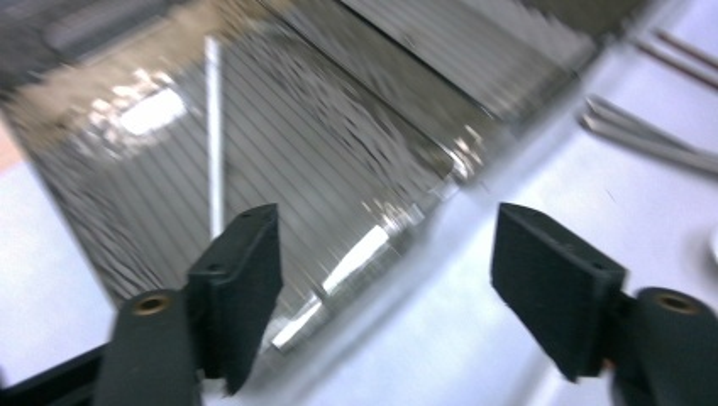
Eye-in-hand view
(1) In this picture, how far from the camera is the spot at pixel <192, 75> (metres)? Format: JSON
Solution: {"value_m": 0.30}
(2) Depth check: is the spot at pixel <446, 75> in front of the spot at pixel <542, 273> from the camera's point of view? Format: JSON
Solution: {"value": false}
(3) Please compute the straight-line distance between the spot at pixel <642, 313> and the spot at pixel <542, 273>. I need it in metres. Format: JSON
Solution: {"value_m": 0.02}
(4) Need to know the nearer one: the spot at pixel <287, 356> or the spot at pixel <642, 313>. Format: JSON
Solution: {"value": "spot at pixel <642, 313>"}
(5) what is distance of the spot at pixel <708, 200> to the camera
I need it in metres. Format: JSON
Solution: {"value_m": 0.25}
